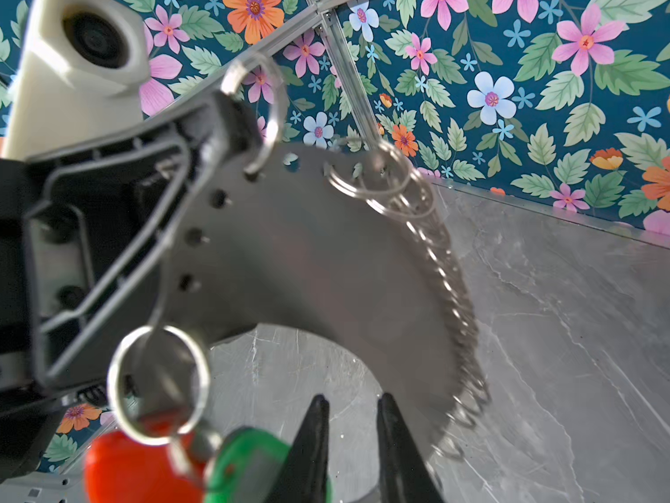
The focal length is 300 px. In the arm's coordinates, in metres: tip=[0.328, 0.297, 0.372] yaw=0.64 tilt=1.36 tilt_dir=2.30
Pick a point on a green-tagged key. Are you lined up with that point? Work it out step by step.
Green-tagged key: pixel (244, 469)
Spot straight below the gripper: (347, 408)
Gap right in the image ≈ -0.014 m
Gap up in the image ≈ -0.020 m
Image right, in the arm's axes = (cos(yaw), sin(yaw)) = (cos(0.64), sin(0.64)) = (0.802, 0.597)
Image up, in the arm's axes = (-sin(yaw), cos(yaw)) = (-0.597, 0.802)
Move = gap right * image right + gap up * image up = -0.014 * (0.802, 0.597) + (-0.020) * (-0.597, 0.802) = (0.001, -0.024) m
Target = tip + move = (0.328, 0.297) + (0.001, -0.024) = (0.329, 0.273) m
Distance to move = sqrt(0.001^2 + (-0.024)^2) = 0.024 m
Lined up (within 0.02 m)? 0.024 >= 0.02, so no
